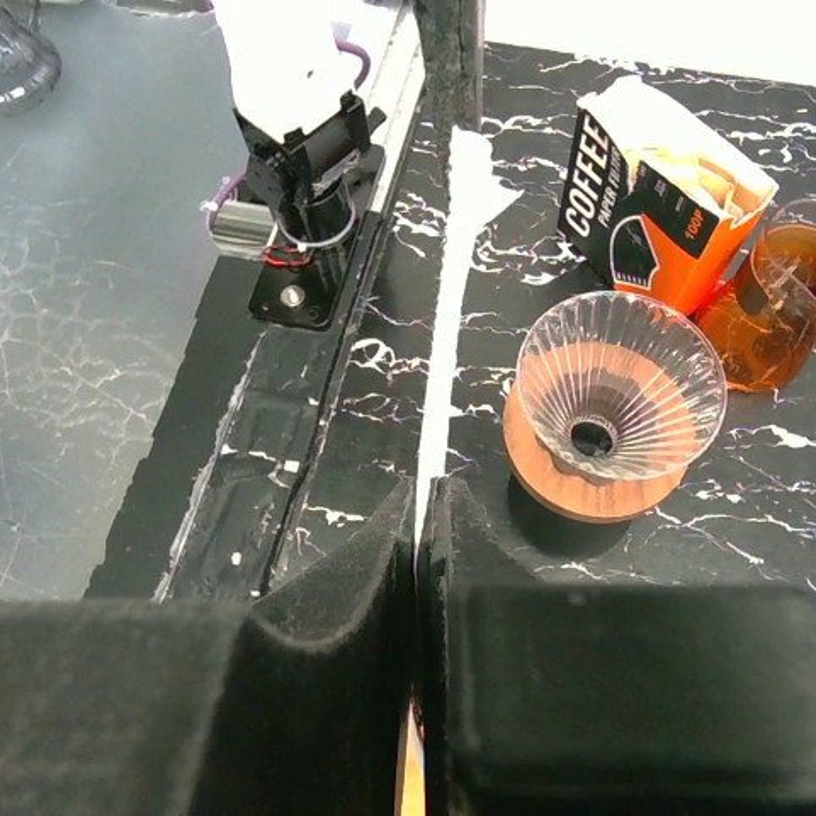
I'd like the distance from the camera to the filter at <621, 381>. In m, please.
0.359 meters.

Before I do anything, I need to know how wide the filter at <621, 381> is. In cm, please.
10.0 centimeters.

